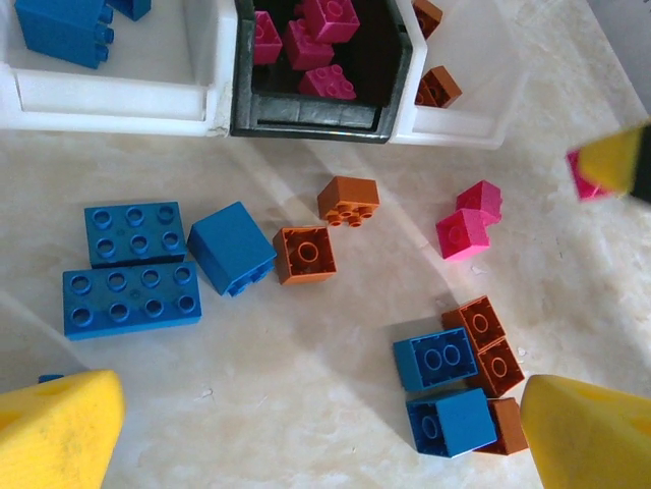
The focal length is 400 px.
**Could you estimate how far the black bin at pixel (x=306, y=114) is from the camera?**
26.5 centimeters.

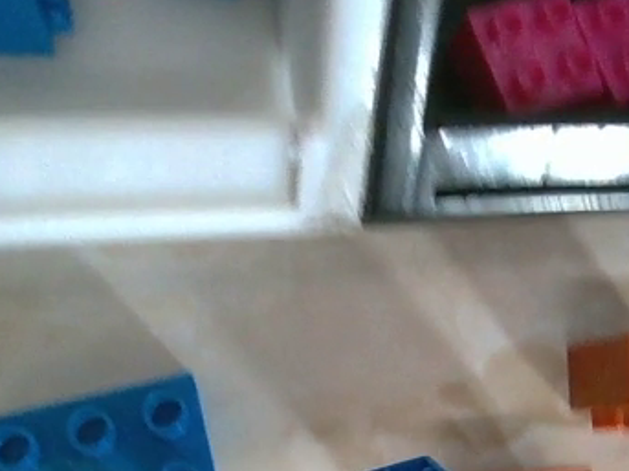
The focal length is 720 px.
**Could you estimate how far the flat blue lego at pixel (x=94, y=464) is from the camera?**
15.7 centimeters.

